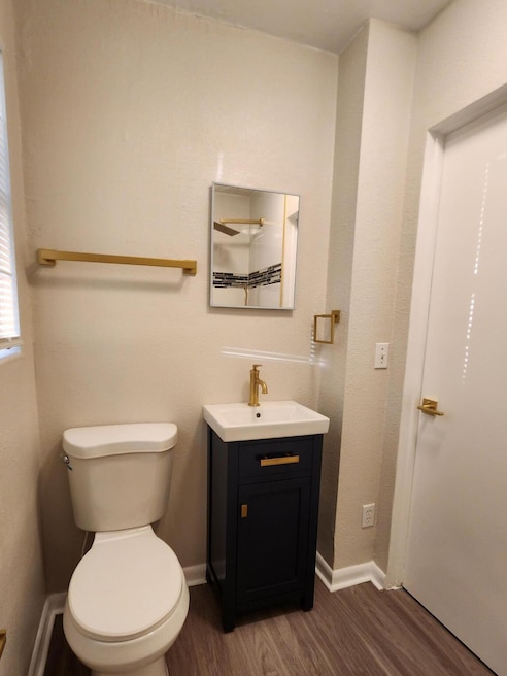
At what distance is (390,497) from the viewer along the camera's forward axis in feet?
5.29

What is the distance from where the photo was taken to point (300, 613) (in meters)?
1.45

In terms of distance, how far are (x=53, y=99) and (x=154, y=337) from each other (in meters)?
0.96

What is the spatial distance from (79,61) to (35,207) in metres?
0.58

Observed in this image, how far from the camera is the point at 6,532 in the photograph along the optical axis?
0.90 metres

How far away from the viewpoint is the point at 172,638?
2.97ft

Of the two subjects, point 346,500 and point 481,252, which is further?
point 346,500

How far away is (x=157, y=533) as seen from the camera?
1552 mm

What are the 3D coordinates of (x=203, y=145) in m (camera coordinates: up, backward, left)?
(0.81, -1.58, 0.22)

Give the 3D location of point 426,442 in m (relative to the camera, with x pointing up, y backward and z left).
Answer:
(-0.48, -1.54, -0.77)

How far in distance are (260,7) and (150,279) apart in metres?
1.16

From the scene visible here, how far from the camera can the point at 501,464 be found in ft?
4.07

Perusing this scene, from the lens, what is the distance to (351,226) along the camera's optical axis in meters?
1.61

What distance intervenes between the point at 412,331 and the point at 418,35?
4.13ft

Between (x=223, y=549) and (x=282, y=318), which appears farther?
(x=282, y=318)

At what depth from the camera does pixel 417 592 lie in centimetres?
153

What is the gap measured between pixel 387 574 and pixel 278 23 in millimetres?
2523

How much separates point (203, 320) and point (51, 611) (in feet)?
4.75

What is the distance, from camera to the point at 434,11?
155 cm

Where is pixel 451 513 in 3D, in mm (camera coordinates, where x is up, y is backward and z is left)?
(-740, -1397, -821)

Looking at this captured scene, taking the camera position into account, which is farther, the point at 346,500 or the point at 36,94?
the point at 346,500
